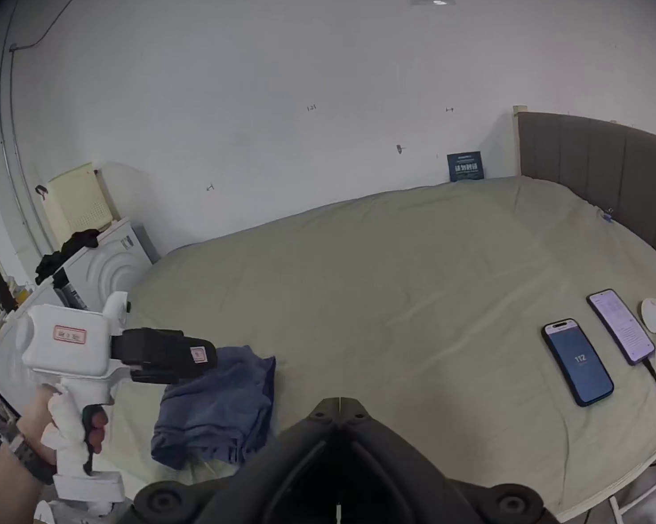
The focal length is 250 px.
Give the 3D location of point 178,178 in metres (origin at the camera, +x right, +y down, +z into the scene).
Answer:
(-0.837, -0.486, 1.223)

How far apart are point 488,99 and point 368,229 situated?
2.986ft

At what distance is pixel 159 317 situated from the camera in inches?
26.16

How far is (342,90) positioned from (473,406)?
1.186 meters

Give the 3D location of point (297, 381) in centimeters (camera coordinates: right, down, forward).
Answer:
(-4.8, 18.1, 35.4)

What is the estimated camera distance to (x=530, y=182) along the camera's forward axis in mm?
766

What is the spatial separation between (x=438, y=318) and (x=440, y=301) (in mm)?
40

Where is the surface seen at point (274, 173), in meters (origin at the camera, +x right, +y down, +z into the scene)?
(-0.260, -0.432, 1.179)

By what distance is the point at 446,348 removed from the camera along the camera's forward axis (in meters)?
0.330

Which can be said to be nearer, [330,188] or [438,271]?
[438,271]

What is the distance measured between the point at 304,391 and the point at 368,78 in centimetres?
117.4

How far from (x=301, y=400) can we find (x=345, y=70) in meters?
1.200

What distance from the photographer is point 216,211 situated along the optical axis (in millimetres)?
1302

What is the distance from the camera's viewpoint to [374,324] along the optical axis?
41.5 centimetres

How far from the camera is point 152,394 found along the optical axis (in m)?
0.395

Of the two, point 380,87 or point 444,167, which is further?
point 444,167

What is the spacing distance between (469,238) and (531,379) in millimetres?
390

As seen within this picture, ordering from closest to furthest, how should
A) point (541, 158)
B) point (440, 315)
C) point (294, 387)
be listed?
point (294, 387) → point (440, 315) → point (541, 158)

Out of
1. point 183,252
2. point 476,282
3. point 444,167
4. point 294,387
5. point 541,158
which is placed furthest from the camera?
point 183,252

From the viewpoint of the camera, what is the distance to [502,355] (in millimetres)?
287

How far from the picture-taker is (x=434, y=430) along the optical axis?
235 millimetres

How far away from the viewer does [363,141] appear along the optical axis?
3.495 feet

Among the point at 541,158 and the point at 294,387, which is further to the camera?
the point at 541,158
